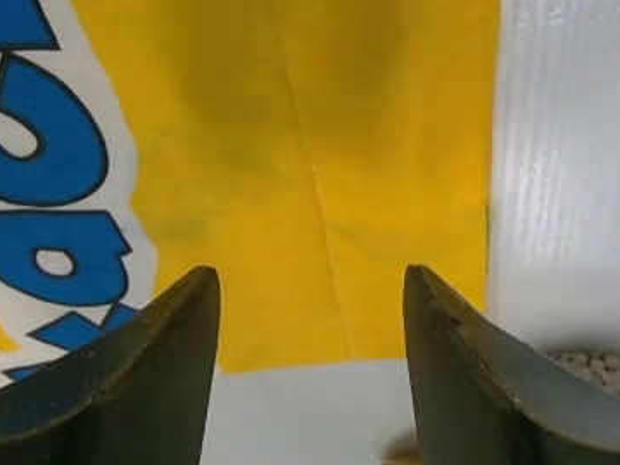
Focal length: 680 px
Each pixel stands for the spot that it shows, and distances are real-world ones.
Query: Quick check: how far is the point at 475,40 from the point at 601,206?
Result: 2.7 inches
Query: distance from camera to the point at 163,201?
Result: 7.2 inches
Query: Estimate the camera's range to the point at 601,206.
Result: 7.2 inches
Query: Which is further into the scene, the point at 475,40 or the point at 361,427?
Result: the point at 361,427
